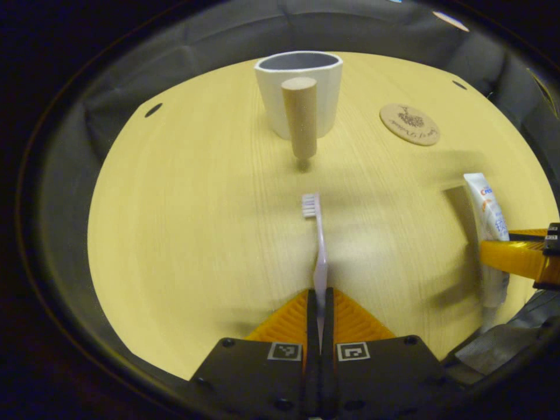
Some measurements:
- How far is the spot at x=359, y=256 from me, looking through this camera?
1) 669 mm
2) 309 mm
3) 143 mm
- 3
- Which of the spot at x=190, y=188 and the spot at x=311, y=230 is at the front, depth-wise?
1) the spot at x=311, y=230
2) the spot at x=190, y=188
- 1
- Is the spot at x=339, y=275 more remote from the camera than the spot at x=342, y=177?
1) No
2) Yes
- 1
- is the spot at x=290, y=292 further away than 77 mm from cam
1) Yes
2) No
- 1
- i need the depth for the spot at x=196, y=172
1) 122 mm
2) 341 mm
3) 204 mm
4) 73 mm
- 3
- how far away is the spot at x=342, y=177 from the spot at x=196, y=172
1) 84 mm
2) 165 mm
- 2
